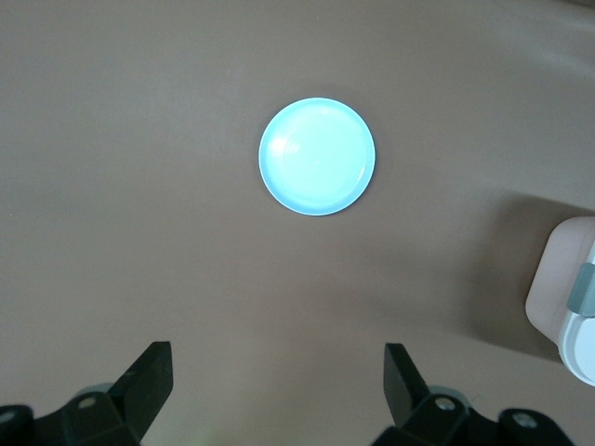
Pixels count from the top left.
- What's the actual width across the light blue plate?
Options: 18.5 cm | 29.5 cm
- 18.5 cm
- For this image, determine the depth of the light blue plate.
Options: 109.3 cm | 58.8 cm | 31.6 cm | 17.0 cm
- 58.8 cm
